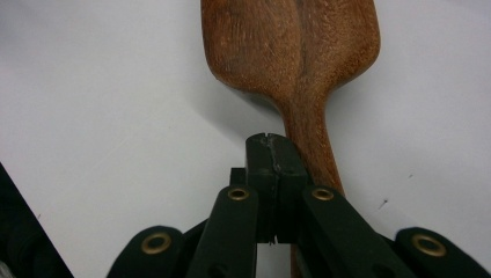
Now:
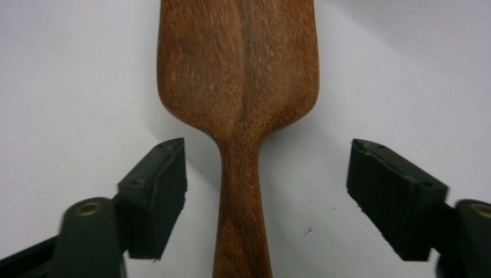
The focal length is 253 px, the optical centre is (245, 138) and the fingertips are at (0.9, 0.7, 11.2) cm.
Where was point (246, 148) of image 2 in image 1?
[312, 104]
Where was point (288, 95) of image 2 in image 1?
[350, 44]
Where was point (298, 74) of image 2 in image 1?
[357, 22]
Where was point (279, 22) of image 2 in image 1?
out of view
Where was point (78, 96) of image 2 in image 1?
[122, 85]
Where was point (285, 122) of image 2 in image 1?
[350, 74]
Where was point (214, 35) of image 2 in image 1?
out of view
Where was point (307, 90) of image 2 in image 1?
[369, 39]
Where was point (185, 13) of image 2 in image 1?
out of view
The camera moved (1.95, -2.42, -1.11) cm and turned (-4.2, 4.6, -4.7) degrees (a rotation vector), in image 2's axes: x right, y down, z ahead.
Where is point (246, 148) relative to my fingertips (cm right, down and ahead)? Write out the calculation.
Same point in image 1: (312, 104)
Lens distortion: small
Without the rotation = (312, 104) rotated by (4.2, -4.6, 4.7) degrees = (295, 90)
Shift in y = 90 - 148 = -58 px
Pixels from centre = 90 - 138 = -48 px
Depth = (focal length * move down - pixels from centre * move ahead) / shift = (253 * (-2.42) - (-48) * (-1.11)) / (-58) = (-612.26 - 53.28) / (-58) = -665.54 / (-58) = 11.5 cm
Right of the camera = (x - centre x) * depth / focal length = (246 - 245) * 11.5 / 253 = 0.0 cm
Down from the camera = (y - centre y) * depth / focal length = (148 - 138) * 11.5 / 253 = 0.5 cm
Offset = (right, down, depth) - fingertips = (0.0, 0.5, 11.5) - (0.9, 0.7, 11.2) = (-0.9, -0.2, 0.3) cm
Would the fingertips close on that exact spot? yes
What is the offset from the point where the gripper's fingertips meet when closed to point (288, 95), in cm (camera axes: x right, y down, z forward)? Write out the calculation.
Same point in image 1: (350, 44)
Lens distortion: small
Without the rotation = (350, 44) rotated by (4.2, -4.6, 4.7) degrees = (338, 34)
Shift in y = 34 - 95 = -61 px
Pixels from centre = 34 - 138 = -104 px
Depth = (focal length * move down - pixels from centre * move ahead) / shift = (253 * (-2.42) - (-104) * (-1.11)) / (-61) = (-612.26 - 115.44) / (-61) = -727.7 / (-61) = 11.9 cm
Right of the camera = (x - centre x) * depth / focal length = (288 - 245) * 11.9 / 253 = 2.0 cm
Down from the camera = (y - centre y) * depth / focal length = (95 - 138) * 11.9 / 253 = -2.0 cm
Offset = (right, down, depth) - fingertips = (2.0, -2.0, 11.9) - (0.9, 0.7, 11.2) = (1.1, -2.7, 0.7) cm
Would the fingertips close on that exact spot? no
